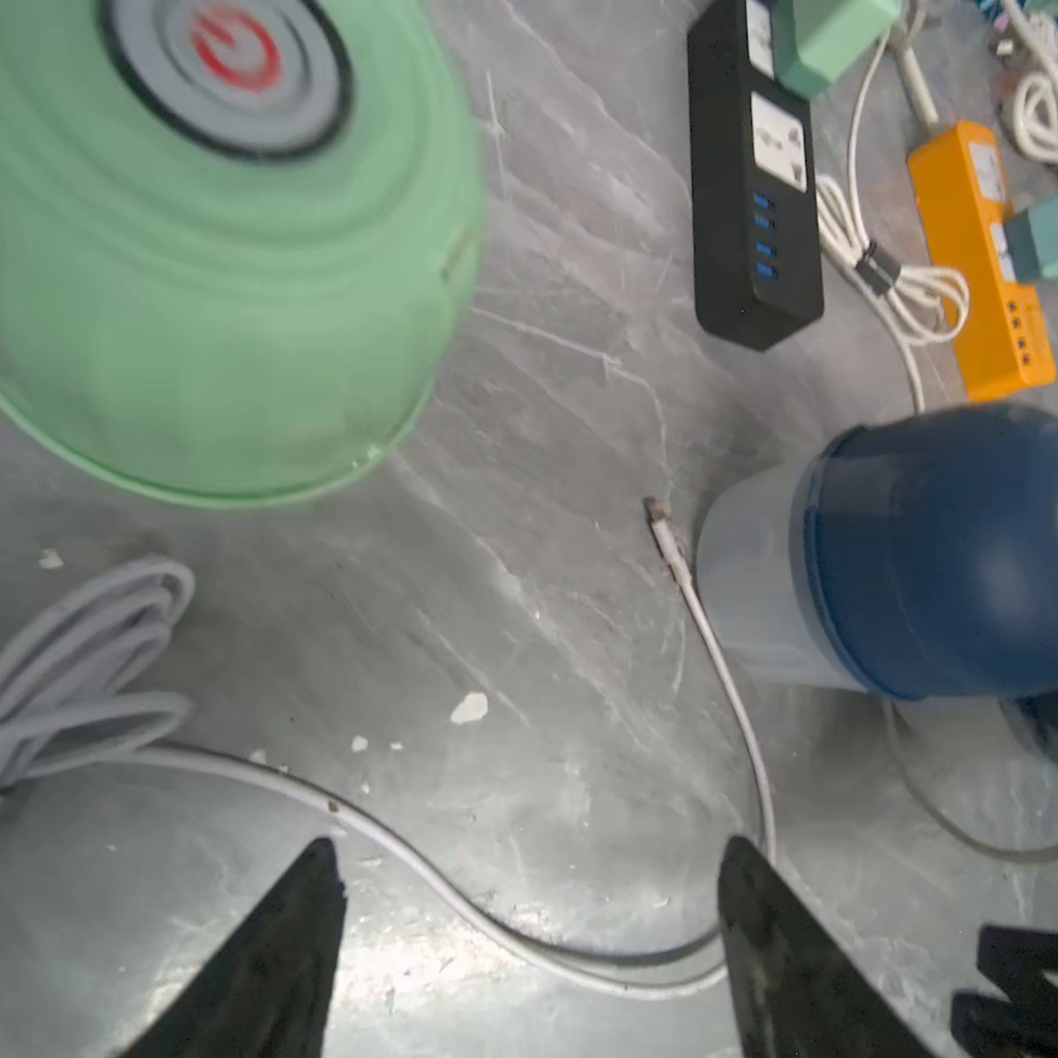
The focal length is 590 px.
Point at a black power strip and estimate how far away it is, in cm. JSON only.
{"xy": [754, 145], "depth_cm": 26.1}
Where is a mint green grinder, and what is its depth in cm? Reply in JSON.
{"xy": [183, 185], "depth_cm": 7.3}
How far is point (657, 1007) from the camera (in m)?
0.21
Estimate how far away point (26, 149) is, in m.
0.07
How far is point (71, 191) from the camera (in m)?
0.07
